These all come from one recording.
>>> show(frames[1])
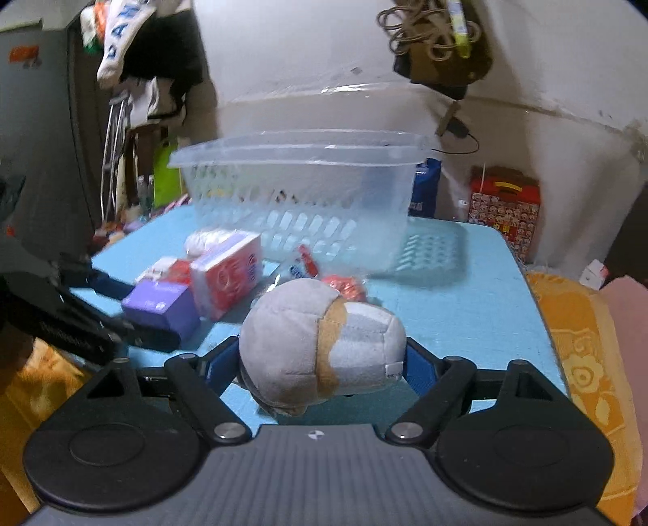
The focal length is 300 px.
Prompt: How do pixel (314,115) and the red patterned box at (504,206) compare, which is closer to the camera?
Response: The red patterned box at (504,206).

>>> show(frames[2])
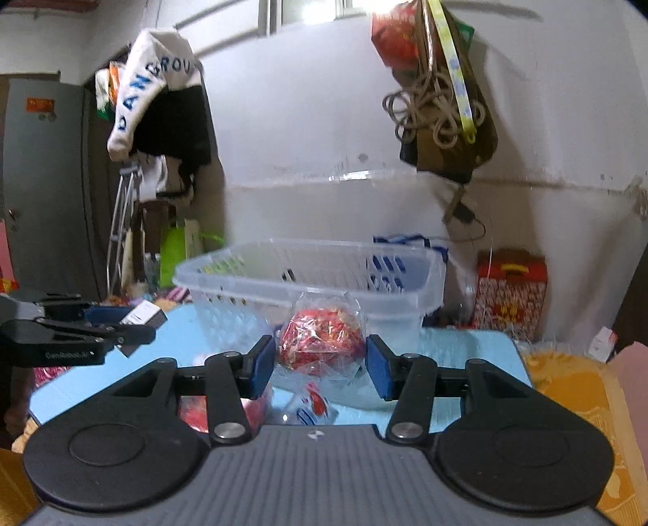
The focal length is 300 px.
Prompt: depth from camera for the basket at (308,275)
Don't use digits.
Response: Eighteen inches.

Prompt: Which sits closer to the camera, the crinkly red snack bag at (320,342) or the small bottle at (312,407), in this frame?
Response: The crinkly red snack bag.

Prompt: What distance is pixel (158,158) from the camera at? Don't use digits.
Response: Fifty-five inches.

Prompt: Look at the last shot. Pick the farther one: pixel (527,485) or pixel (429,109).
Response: Pixel (429,109).

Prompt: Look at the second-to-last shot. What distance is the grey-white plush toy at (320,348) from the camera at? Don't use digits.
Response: Four inches.

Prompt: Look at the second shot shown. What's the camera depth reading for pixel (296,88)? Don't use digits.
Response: Forty-one inches.

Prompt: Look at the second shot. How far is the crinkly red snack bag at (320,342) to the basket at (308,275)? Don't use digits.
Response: Thirteen inches.

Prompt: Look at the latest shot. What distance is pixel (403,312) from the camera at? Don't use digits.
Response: Eight inches.

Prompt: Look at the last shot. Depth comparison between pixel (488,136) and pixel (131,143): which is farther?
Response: Pixel (131,143).

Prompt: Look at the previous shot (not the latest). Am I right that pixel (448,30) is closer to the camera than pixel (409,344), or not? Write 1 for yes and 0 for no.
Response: 0

